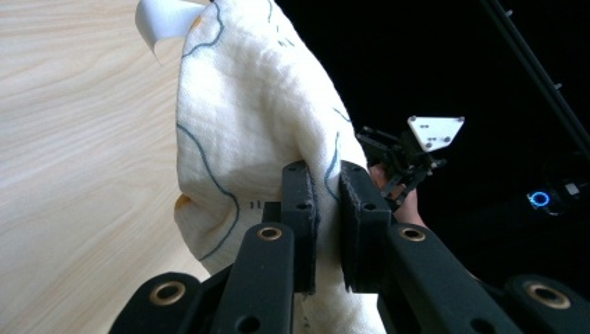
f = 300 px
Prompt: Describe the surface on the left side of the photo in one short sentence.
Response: It is a pale surface with a light wood grain.

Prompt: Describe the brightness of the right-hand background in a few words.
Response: Very dark, almost black

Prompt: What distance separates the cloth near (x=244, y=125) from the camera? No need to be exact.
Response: Roughly 111 mm.

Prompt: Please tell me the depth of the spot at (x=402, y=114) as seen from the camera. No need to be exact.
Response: Roughly 1083 mm.

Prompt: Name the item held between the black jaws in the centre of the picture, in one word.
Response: Cloth

